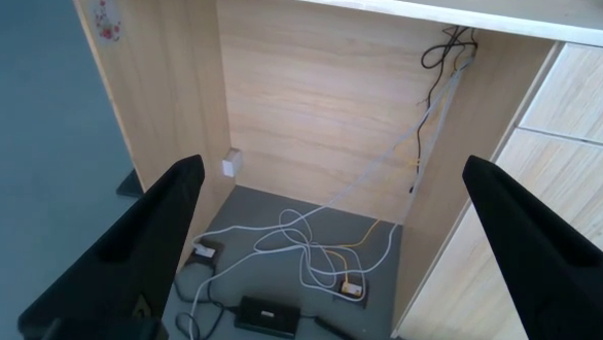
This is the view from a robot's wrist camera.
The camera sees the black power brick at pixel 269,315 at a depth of 1039 mm.
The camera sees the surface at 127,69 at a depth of 718 mm.
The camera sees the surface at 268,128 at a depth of 1235 mm.
